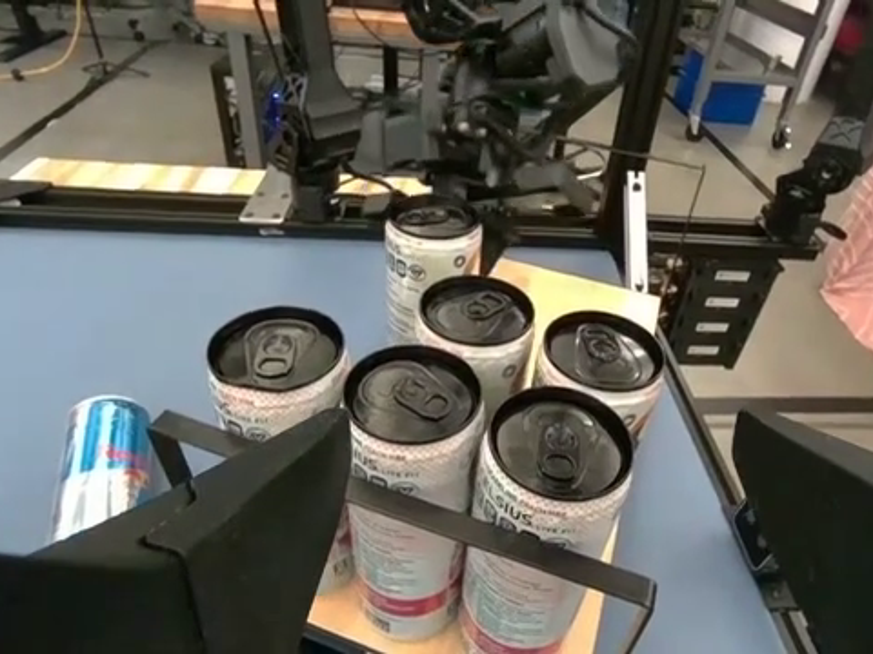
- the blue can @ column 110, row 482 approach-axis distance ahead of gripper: 0.20 meters
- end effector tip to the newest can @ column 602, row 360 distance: 0.15 meters
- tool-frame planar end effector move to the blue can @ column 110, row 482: 0.24 meters to the left, 0.15 meters down
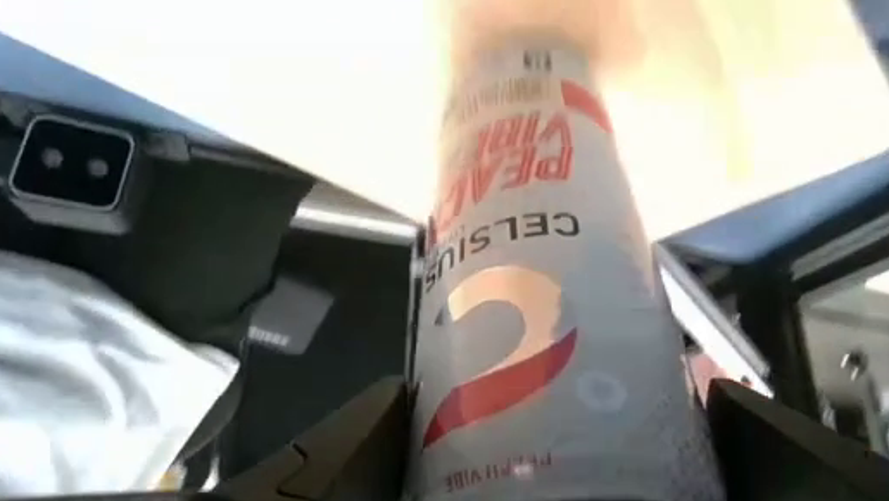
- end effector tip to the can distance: 0.03 meters
